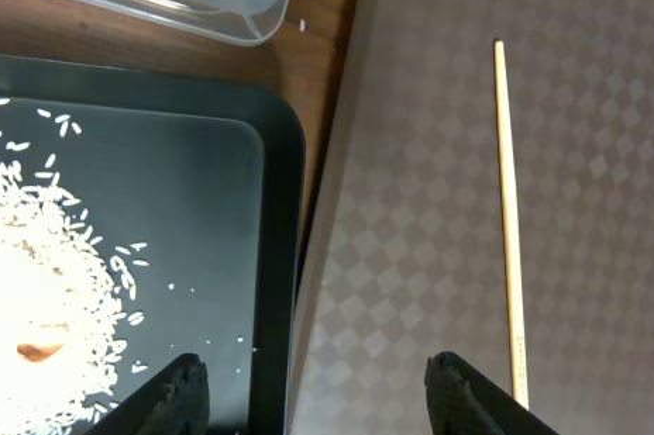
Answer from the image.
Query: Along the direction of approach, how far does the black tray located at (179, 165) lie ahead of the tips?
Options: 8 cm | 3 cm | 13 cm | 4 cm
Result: 13 cm
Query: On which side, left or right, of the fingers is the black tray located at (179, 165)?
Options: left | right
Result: left
